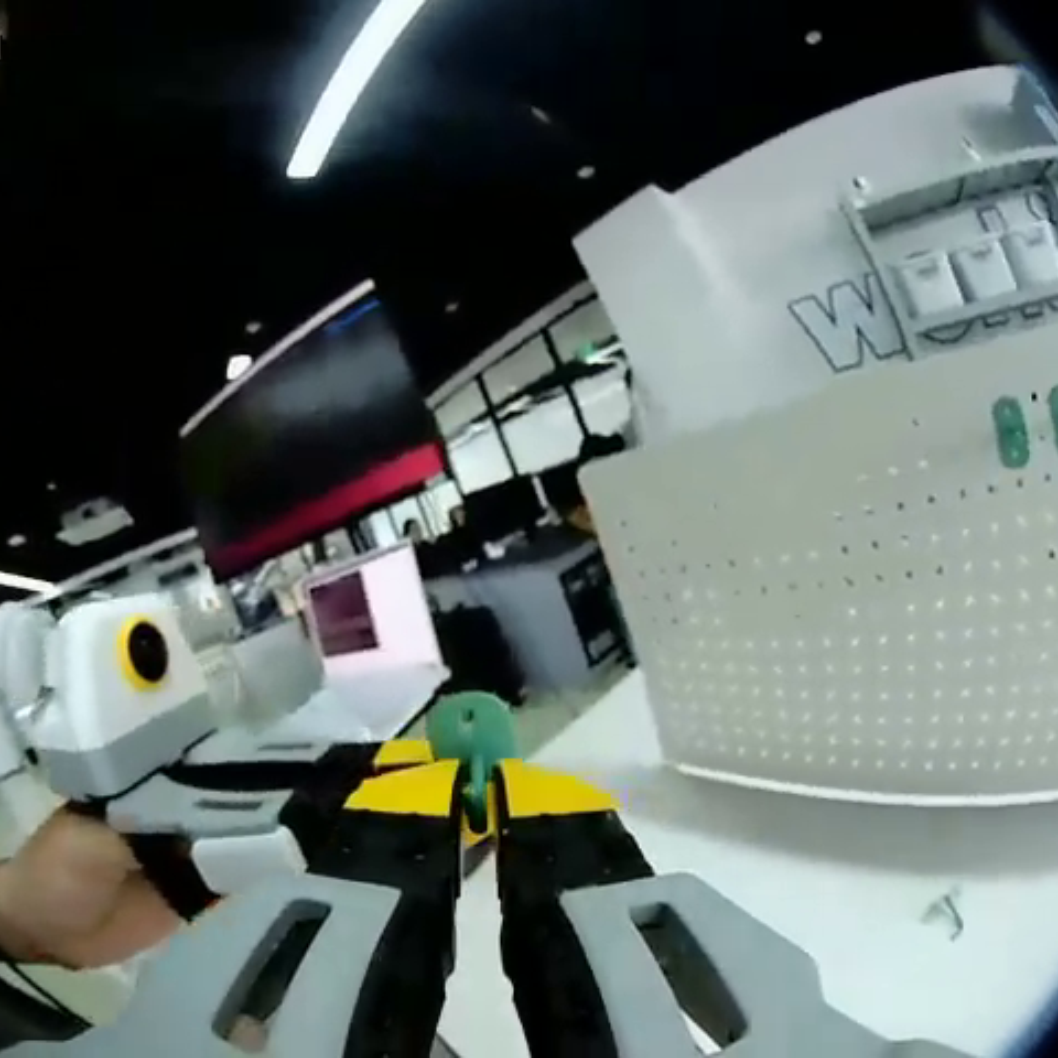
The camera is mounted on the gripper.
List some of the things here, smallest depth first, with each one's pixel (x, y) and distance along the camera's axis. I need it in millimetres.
- large black screen: [329, 428]; 697 mm
- ceiling projector: [98, 519]; 3826 mm

